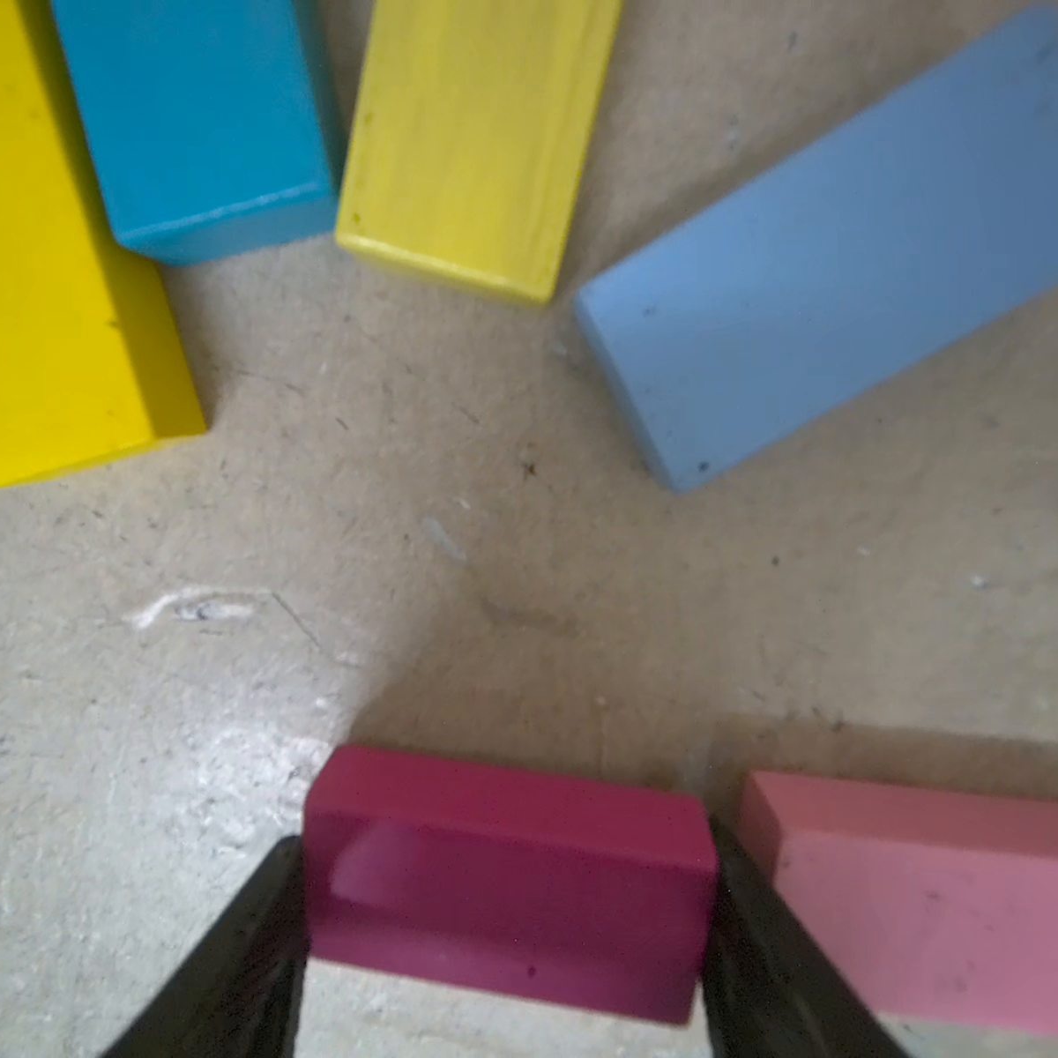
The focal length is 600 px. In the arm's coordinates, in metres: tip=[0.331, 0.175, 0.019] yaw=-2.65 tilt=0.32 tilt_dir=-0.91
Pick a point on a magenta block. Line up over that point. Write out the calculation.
Magenta block: at (507, 881)
Where the gripper would land: (496, 866)
Offset right in the picture: about 0.001 m
Offset up in the picture: about 0.005 m (measured parallel to the ground, though from here the point appears below the landing spot)
Picture right, in the arm's axes = (cos(yaw), sin(yaw)) = (cos(-2.65), sin(-2.65)) = (-0.882, -0.472)
Picture up, in the arm's axes = (-sin(yaw), cos(yaw)) = (0.472, -0.882)
Move = offset right * picture right + offset up * picture up = 0.001 * (-0.882, -0.472) + 0.005 * (0.472, -0.882) = (0.001, -0.005) m
Target = tip + move = (0.331, 0.175) + (0.001, -0.005) = (0.332, 0.170) m
Distance to move = sqrt(0.001^2 + (-0.005)^2) = 0.005 m
Lined up to begin with (within 0.02 m)? 0.005 < 0.02, so yes
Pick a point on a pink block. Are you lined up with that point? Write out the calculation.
Pink block: at (969, 906)
Where the gripper would land: (496, 866)
Offset right in the picture: about 0.070 m
Offset up in the picture: about 0.001 m
Picture right, in the arm's axes = (cos(yaw), sin(yaw)) = (cos(-2.65), sin(-2.65)) = (-0.882, -0.472)
Picture up, in the arm's axes = (-sin(yaw), cos(yaw)) = (0.472, -0.882)
Move = offset right * picture right + offset up * picture up = 0.070 * (-0.882, -0.472) + 0.001 * (0.472, -0.882) = (-0.061, -0.034) m
Target = tip + move = (0.331, 0.175) + (-0.061, -0.034) = (0.270, 0.141) m
Distance to move = sqrt((-0.061)^2 + (-0.034)^2) = 0.070 m
Lined up (within 0.02 m)? 0.070 >= 0.02, so no
